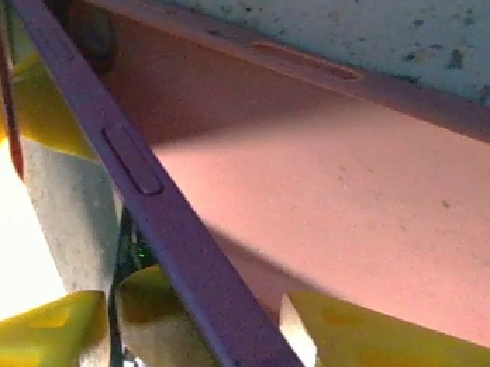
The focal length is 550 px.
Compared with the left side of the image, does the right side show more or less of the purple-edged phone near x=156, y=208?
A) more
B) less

B)

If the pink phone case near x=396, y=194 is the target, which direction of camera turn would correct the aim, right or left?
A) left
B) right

B)

